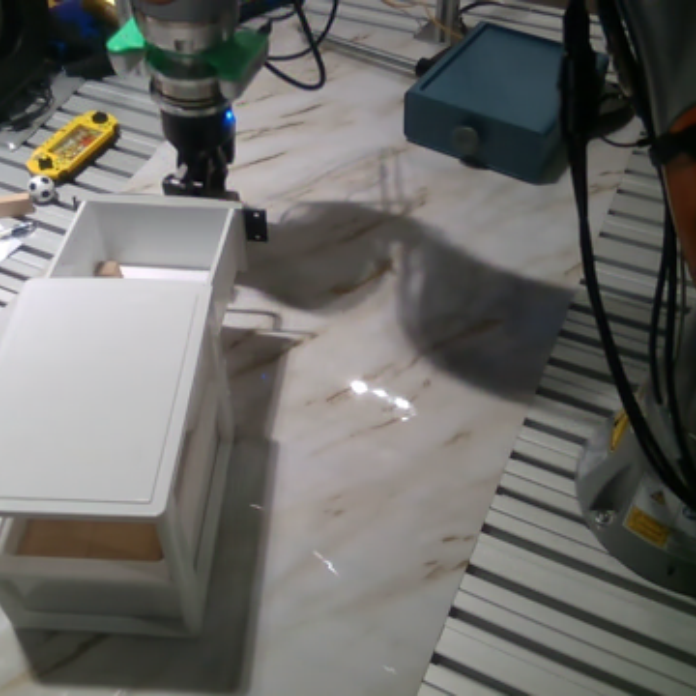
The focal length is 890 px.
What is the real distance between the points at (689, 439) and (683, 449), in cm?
1.2
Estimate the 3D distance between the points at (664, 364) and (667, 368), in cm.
0.6
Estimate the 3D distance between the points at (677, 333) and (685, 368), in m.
0.034
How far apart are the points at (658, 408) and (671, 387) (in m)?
0.021
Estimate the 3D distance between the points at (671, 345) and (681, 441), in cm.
7.7
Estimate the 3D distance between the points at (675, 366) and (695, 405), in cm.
3.6
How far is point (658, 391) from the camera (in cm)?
70.0
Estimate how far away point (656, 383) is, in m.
0.703
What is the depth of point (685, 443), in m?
0.680
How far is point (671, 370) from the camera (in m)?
0.692
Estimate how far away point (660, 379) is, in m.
0.700
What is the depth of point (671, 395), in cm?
68.6
